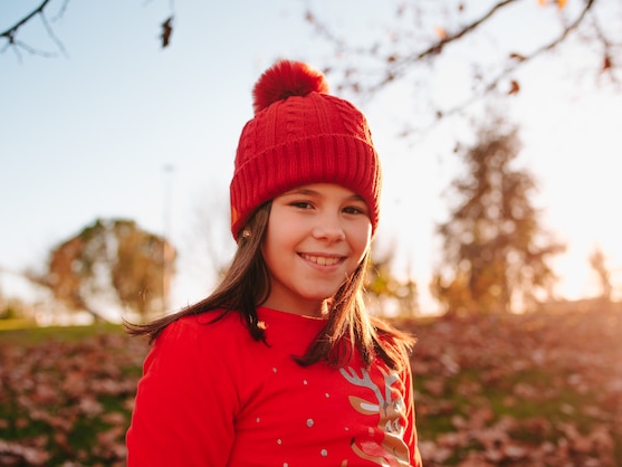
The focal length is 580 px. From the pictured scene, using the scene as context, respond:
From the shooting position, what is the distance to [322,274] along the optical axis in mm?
1907

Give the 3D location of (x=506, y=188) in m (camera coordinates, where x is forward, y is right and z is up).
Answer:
(25.49, 8.61, 1.99)

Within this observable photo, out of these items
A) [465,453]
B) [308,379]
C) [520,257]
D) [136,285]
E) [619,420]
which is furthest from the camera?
[136,285]

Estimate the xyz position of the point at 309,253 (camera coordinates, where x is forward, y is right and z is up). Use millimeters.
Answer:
(1900, -4, -64)

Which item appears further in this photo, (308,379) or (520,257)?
(520,257)

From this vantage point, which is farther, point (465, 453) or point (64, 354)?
point (64, 354)

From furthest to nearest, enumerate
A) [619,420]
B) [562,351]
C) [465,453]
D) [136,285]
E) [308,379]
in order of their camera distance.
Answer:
[136,285] → [562,351] → [619,420] → [465,453] → [308,379]

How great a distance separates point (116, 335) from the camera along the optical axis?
319 inches

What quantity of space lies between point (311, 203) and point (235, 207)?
0.33 metres

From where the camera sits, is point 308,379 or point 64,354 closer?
point 308,379

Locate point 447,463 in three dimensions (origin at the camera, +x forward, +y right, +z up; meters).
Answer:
(4.48, 1.06, -1.78)

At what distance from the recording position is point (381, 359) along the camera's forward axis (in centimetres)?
214

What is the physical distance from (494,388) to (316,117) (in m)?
4.85

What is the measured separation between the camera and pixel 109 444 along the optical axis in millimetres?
4225

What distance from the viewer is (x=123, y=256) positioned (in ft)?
100

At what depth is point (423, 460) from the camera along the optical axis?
176 inches

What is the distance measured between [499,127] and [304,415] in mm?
4635

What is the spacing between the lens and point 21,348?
7368 mm

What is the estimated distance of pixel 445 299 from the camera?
14027mm

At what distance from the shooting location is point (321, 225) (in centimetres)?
188

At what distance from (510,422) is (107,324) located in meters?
7.56

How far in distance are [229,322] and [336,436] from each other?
0.47 m

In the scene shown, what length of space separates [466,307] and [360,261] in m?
12.4
